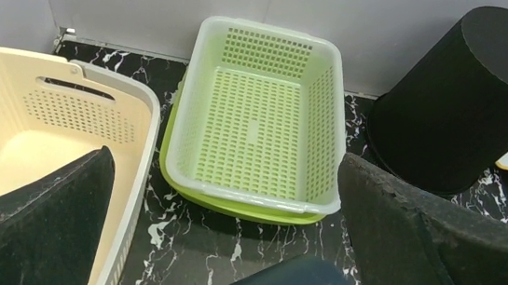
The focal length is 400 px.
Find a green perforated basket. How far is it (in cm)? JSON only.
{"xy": [257, 145], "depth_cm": 71.9}
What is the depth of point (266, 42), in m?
0.765
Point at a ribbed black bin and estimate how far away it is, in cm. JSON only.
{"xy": [499, 74], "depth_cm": 53.7}
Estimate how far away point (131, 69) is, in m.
0.786
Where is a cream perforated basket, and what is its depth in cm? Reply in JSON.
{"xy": [34, 108], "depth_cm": 61.1}
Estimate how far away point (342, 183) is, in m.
0.142
